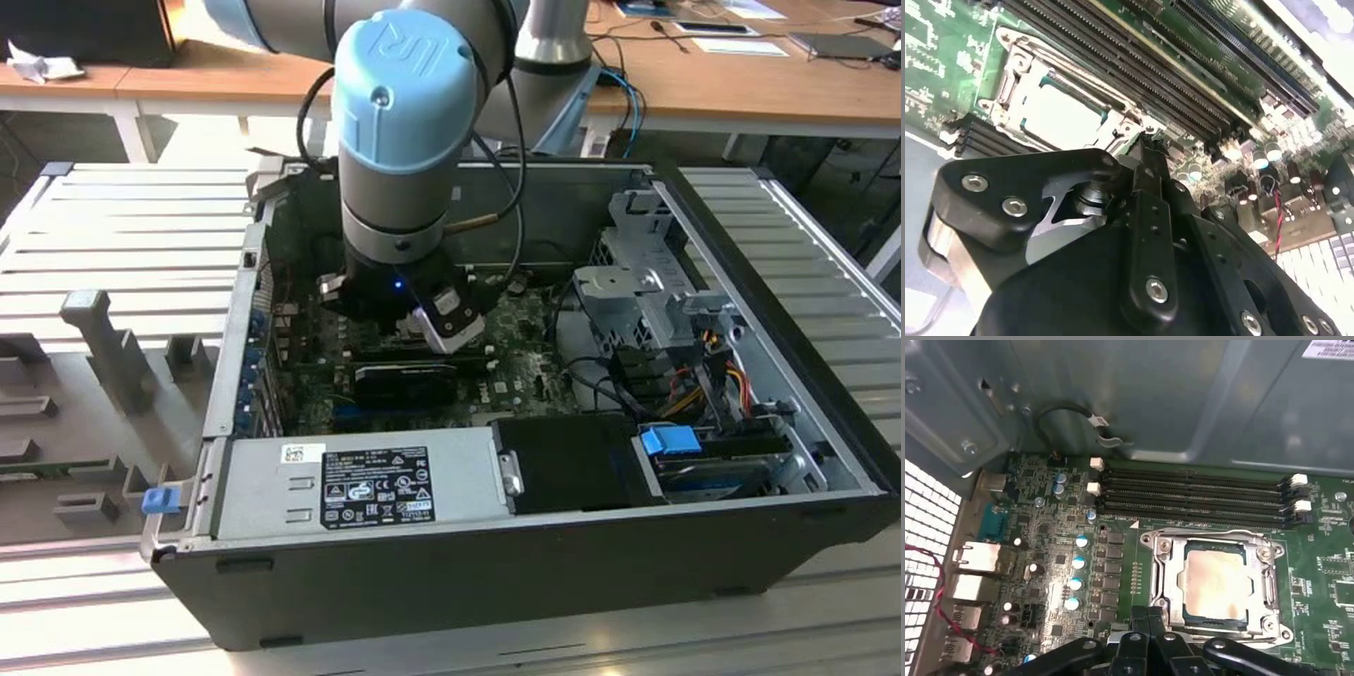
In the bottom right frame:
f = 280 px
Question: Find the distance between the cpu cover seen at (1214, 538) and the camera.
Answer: Close to 20.0 centimeters.

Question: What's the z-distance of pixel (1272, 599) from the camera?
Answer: The depth is 18.2 centimeters.

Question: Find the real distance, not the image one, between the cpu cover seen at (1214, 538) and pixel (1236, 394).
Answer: Around 9.6 centimeters, point to point.

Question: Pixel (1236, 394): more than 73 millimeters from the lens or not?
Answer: yep

